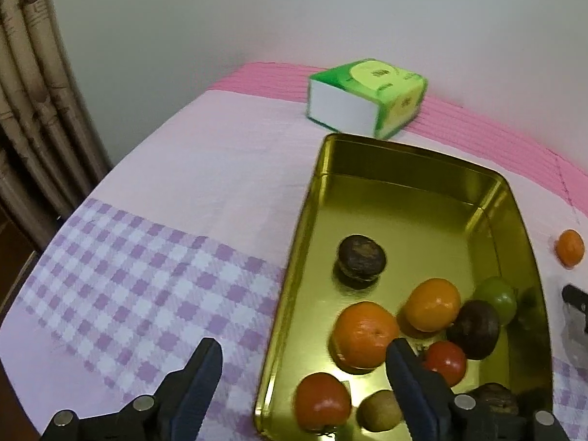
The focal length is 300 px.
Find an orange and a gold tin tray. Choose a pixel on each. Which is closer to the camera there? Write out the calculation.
Orange: pixel (364, 330), depth ≈ 16.3 cm
Gold tin tray: pixel (445, 217), depth ≈ 25.4 cm
Comparison: 16.3 < 25.4
Closer: orange
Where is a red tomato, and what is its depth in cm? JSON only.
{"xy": [445, 359], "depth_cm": 16.0}
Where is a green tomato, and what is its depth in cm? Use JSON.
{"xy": [493, 291], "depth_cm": 18.1}
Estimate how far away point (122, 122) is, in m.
0.71
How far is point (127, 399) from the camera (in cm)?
16.3
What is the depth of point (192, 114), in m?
0.34
